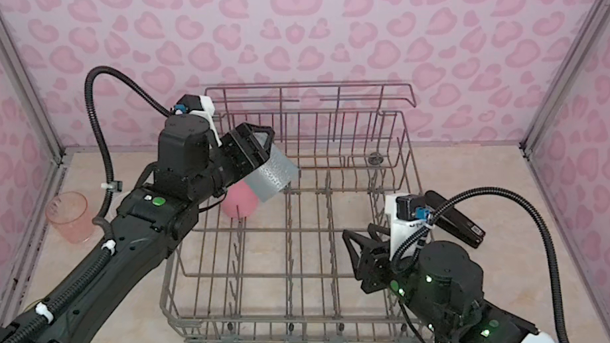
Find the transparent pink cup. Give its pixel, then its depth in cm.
(79, 223), 103.0 cm
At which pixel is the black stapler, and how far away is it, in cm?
(462, 223), 103.7 cm
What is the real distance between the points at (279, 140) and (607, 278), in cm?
73.6
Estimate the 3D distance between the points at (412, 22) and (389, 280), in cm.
59.5
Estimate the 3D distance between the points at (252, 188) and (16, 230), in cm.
63.0
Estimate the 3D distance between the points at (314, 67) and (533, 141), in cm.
59.4
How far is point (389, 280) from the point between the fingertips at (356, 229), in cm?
11.9
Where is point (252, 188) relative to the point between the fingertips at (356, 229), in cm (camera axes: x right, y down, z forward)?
-16.2, -6.4, 1.4
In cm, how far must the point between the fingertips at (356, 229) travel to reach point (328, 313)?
22.0
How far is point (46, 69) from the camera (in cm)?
108.5
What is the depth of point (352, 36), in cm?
103.9
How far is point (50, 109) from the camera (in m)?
1.174
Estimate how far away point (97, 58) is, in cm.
107.1
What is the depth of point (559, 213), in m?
1.154
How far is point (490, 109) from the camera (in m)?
1.196
